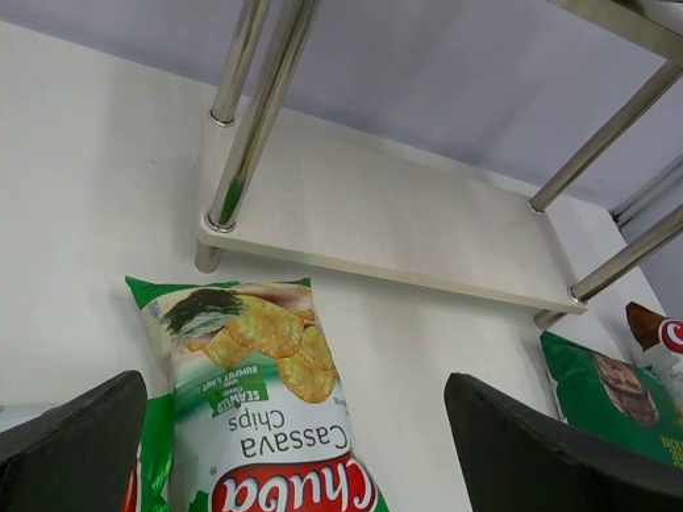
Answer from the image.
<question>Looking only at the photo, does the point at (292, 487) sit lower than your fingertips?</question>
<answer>yes</answer>
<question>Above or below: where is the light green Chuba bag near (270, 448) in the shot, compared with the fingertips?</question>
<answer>below</answer>
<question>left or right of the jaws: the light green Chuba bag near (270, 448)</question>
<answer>left</answer>
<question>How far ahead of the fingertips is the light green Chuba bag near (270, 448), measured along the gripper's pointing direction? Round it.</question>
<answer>8 centimeters</answer>
